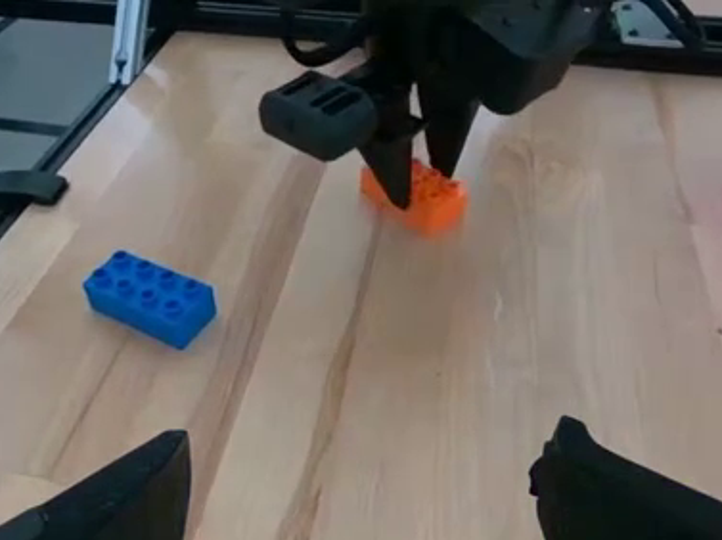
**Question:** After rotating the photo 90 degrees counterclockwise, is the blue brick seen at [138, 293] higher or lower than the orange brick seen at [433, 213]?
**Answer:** lower

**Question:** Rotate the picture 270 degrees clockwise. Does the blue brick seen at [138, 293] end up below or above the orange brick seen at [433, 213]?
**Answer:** below

